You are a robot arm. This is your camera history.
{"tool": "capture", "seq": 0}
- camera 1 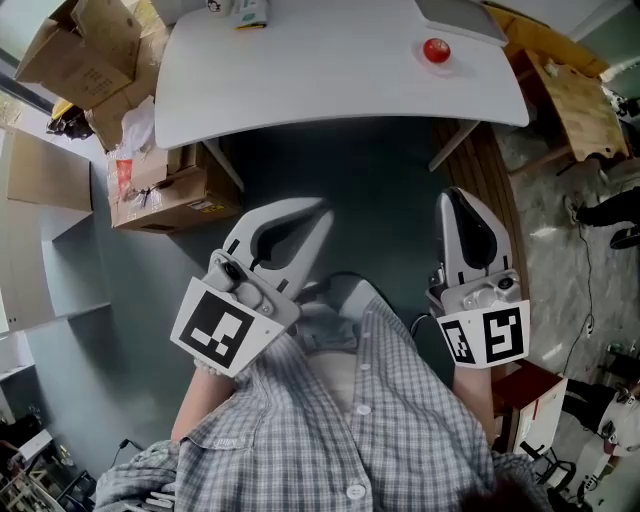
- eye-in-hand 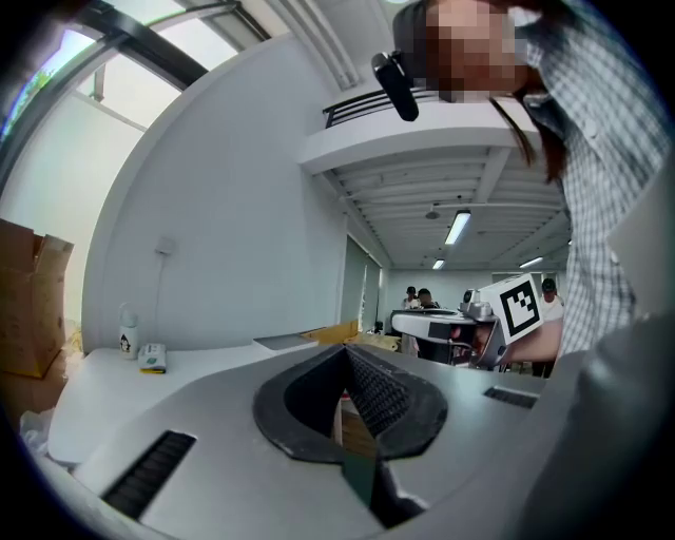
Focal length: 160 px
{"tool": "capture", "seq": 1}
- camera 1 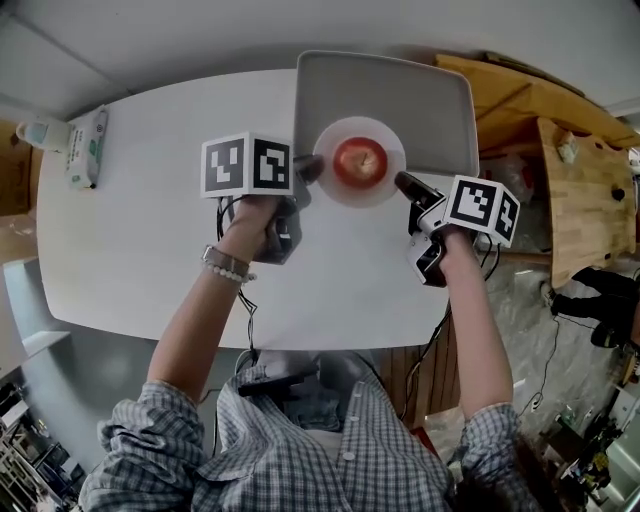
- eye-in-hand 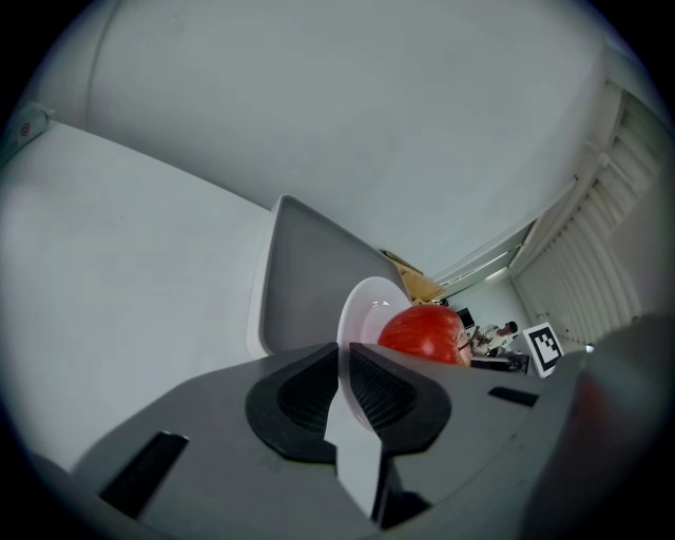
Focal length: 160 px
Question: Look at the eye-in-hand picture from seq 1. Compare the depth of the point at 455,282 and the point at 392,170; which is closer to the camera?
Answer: the point at 392,170

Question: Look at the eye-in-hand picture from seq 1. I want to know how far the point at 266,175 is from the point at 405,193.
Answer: around 0.41 metres

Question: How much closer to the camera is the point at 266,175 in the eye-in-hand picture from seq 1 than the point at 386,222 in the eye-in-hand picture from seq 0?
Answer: 2.61 metres

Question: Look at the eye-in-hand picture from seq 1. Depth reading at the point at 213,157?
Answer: around 0.24 metres

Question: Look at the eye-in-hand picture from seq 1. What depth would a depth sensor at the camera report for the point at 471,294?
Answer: around 3.70 metres

